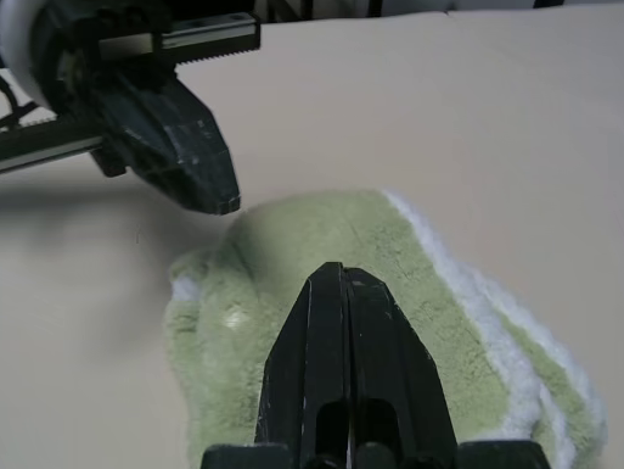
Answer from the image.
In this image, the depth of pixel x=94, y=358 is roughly 21 cm.
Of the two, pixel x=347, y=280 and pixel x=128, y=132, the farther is pixel x=128, y=132.
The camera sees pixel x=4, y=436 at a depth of 18 cm.
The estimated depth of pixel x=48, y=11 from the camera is 18 cm.
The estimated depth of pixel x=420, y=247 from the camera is 20 cm.
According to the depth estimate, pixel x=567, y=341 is 24 cm from the camera.
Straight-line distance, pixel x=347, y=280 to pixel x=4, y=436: 16 cm.
